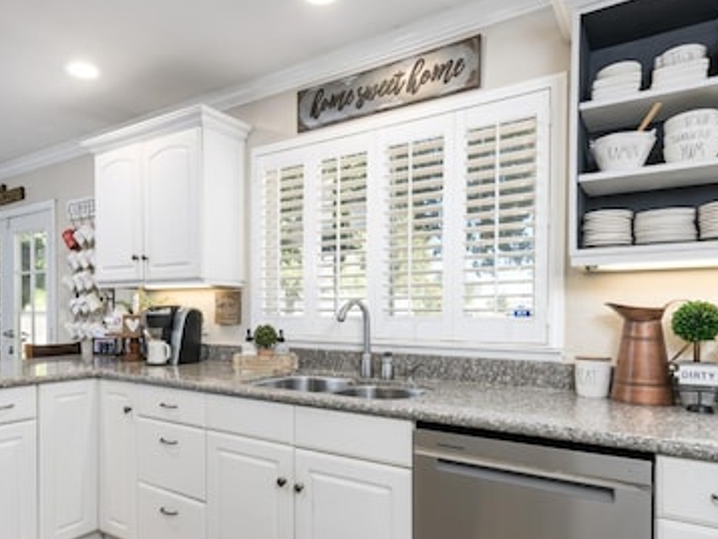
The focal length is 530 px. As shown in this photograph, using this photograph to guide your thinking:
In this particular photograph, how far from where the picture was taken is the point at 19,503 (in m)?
2.14

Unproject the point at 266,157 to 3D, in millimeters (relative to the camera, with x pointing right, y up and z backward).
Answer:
(-526, 602, -2970)

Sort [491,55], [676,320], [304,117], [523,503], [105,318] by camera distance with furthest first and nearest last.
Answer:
1. [105,318]
2. [304,117]
3. [491,55]
4. [676,320]
5. [523,503]

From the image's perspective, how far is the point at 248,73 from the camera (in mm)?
2960

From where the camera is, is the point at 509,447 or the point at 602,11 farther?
the point at 602,11

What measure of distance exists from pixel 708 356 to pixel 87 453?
266cm

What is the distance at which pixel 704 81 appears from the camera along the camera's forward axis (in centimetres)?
175

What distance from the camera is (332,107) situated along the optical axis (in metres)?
2.79

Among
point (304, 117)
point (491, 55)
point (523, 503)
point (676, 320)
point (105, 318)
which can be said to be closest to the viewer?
point (523, 503)

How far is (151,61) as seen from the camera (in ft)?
9.21

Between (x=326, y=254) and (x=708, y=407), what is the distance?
1677 mm

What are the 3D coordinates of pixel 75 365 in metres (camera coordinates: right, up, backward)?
(-1.56, -0.53, -2.75)

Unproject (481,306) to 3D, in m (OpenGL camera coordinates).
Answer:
(0.50, -0.17, -2.27)

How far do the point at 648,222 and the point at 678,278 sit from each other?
30cm

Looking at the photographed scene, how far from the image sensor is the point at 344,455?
1778mm

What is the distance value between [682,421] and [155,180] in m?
2.69

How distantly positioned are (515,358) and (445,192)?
2.51ft

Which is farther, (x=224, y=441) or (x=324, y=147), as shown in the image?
(x=324, y=147)

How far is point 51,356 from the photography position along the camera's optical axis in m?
3.20

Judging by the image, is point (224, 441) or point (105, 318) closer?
point (224, 441)

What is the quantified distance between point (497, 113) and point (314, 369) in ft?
4.72

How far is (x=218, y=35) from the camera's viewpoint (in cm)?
257

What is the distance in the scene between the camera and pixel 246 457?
1998 millimetres
